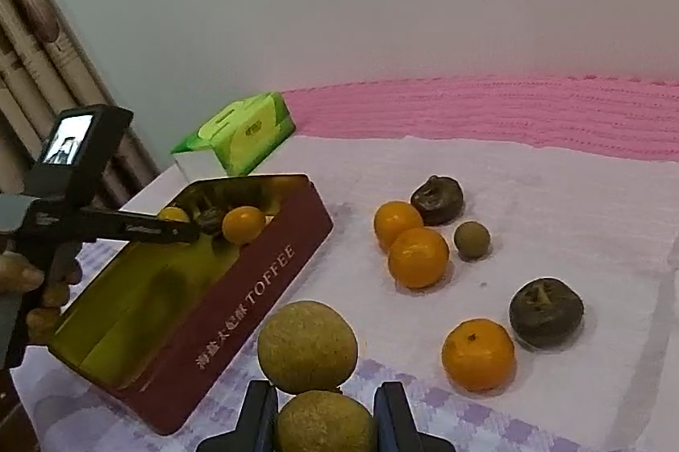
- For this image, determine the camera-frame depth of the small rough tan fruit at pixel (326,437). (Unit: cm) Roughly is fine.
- Approx. 10 cm.
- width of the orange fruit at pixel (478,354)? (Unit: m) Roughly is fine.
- Approx. 0.04 m.
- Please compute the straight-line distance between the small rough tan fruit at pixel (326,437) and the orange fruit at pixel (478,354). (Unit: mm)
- Approx. 161 mm.
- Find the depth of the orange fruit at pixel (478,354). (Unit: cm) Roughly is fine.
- Approx. 24 cm.
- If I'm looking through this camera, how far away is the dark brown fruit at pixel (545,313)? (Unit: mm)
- Approx. 249 mm.
